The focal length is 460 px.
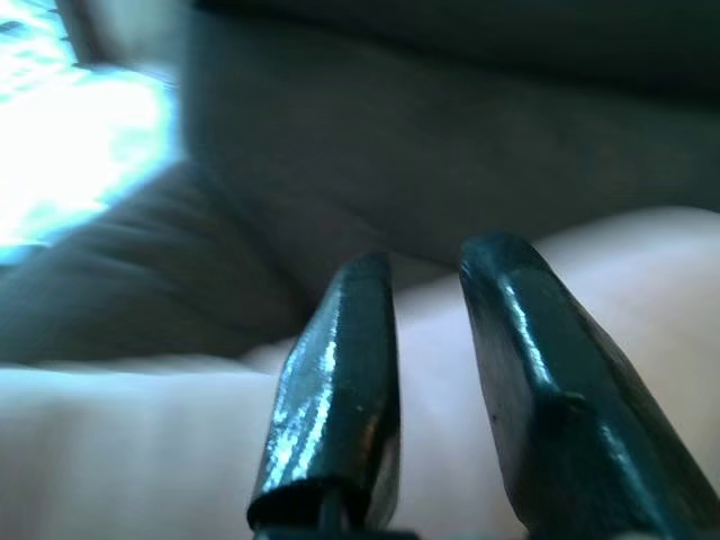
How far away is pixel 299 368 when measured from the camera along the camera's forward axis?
0.204 ft

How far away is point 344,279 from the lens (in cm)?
7.6

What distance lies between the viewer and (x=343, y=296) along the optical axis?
0.071 m

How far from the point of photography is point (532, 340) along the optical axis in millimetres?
61

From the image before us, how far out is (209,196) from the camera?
1.675ft

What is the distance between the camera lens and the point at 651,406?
0.060 meters

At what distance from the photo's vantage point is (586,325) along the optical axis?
63mm

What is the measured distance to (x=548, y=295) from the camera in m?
0.067
